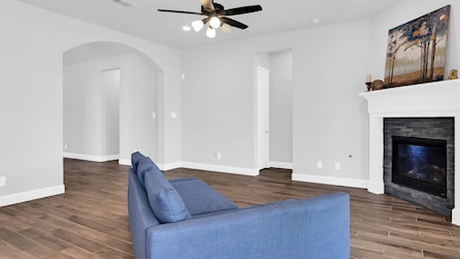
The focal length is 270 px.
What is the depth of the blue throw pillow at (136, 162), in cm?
292.0
